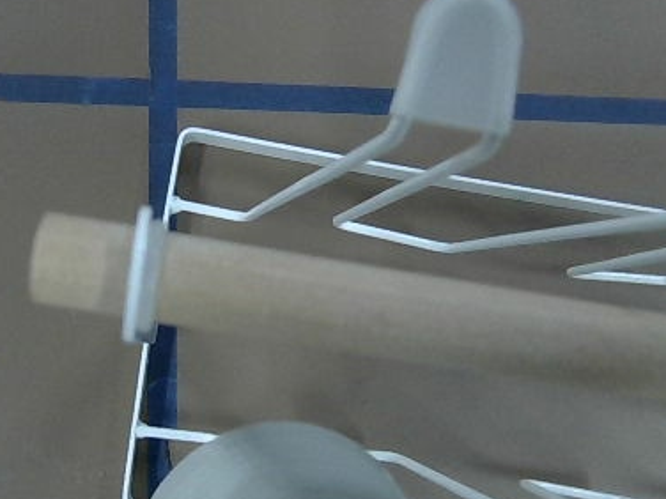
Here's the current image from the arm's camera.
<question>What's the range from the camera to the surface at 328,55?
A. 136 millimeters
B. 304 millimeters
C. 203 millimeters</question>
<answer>B</answer>
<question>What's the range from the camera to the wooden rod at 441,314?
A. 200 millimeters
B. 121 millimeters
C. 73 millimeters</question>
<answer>B</answer>
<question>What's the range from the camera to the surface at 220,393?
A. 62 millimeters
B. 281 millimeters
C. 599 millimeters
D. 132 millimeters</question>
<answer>B</answer>
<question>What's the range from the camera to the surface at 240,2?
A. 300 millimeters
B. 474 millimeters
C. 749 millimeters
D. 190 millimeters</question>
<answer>A</answer>
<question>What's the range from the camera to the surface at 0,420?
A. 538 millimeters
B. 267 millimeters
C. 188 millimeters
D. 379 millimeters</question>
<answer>B</answer>
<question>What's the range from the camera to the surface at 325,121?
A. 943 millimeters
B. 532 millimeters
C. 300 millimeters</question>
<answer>C</answer>
